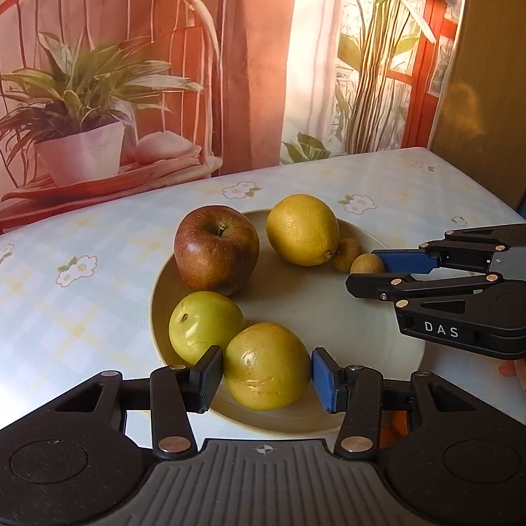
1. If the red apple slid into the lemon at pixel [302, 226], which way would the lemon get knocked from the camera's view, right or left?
right
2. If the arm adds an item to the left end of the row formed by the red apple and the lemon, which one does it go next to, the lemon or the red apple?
the red apple
